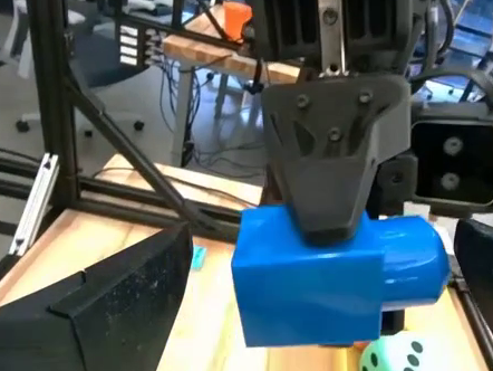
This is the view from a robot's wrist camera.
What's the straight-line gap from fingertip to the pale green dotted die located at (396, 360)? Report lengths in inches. 16.0 inches
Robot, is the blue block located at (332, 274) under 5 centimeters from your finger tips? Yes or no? yes
